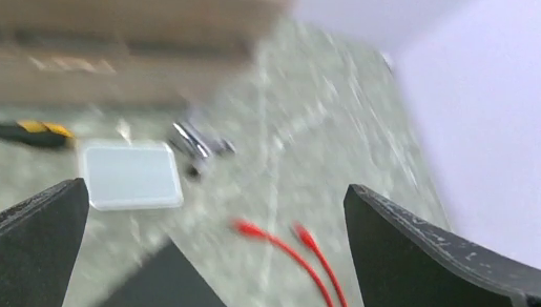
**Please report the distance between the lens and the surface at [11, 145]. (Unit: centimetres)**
41.2 cm

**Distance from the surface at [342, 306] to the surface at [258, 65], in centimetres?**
36.6 cm

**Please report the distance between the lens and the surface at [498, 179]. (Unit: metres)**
0.837 m

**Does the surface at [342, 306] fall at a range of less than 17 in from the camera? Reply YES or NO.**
NO

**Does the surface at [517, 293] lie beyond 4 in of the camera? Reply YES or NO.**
NO

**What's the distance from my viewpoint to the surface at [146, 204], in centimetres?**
45.4 cm

